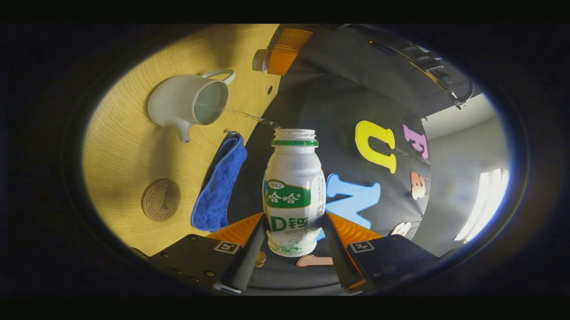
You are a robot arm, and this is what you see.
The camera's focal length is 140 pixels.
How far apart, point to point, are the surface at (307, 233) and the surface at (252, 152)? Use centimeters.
46.8 cm
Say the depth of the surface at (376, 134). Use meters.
0.540 m
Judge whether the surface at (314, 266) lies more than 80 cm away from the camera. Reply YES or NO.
NO
